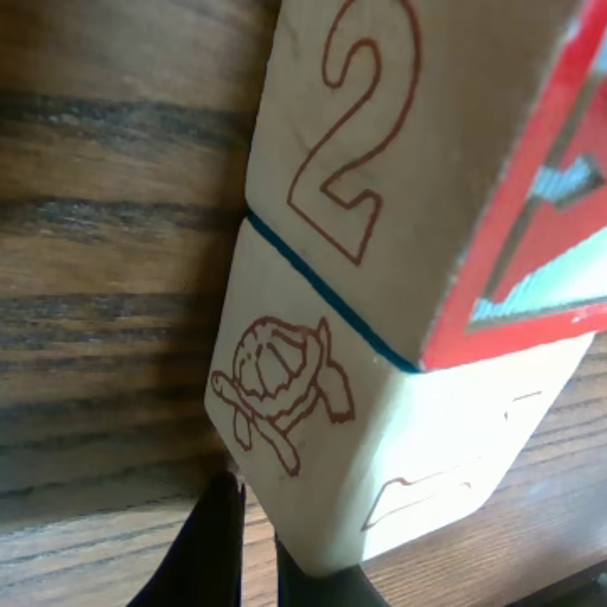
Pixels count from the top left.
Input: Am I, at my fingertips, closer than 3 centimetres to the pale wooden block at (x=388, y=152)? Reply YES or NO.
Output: NO
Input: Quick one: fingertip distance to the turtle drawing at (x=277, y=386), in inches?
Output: Approximately 1.6 inches.
